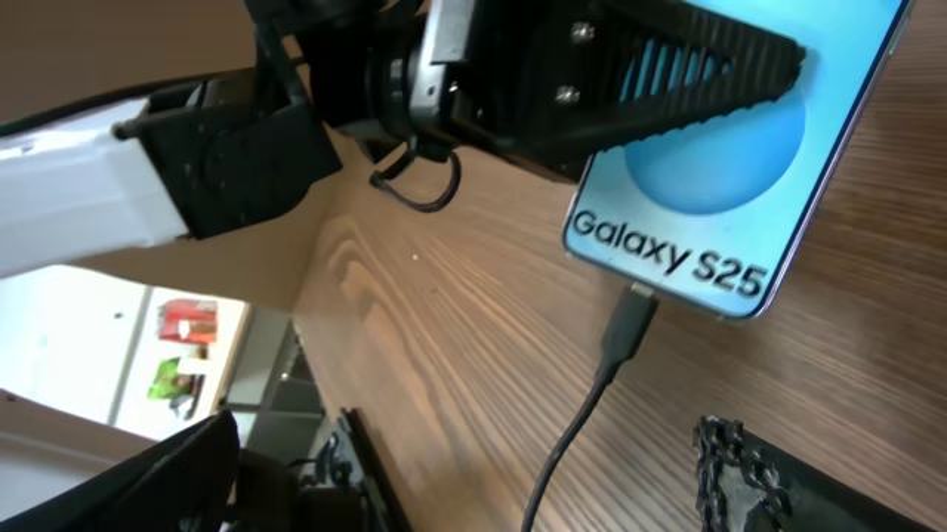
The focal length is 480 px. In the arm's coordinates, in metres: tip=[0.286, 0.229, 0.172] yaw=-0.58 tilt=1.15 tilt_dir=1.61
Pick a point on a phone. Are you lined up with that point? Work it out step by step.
Phone: pixel (696, 200)
Where the gripper would land if lowered vertically: (818, 460)
Error right in the image: about 0.022 m (measured in the arm's xy plane; from this camera angle, the point appears left of the landing spot)
Error up in the image: about 0.073 m
Image right, in the arm's axes = (cos(yaw), sin(yaw)) = (cos(-0.58), sin(-0.58)) = (0.836, -0.548)
Image up, in the arm's axes = (-sin(yaw), cos(yaw)) = (0.548, 0.836)
Move = error right * image right + error up * image up = 0.022 * (0.836, -0.548) + 0.073 * (0.548, 0.836) = (0.058, 0.049) m
Goal = tip + move = (0.286, 0.229) + (0.058, 0.049) = (0.344, 0.278) m
Distance to move = sqrt(0.058^2 + 0.049^2) = 0.076 m
Lined up (within 0.02 m)? 0.076 >= 0.02, so no
